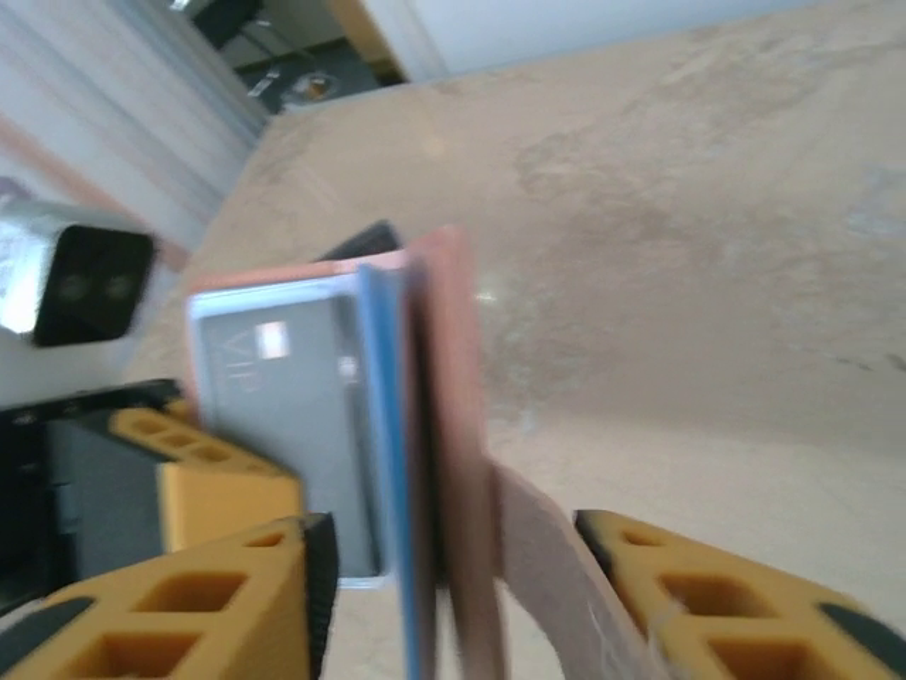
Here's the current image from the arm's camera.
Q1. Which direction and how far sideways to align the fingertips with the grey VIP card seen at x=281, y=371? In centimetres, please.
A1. left 5.4 cm

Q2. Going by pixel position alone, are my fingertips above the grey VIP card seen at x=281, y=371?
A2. no

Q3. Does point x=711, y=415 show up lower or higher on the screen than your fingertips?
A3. higher

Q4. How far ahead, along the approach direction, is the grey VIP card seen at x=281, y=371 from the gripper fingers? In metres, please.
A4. approx. 0.080 m

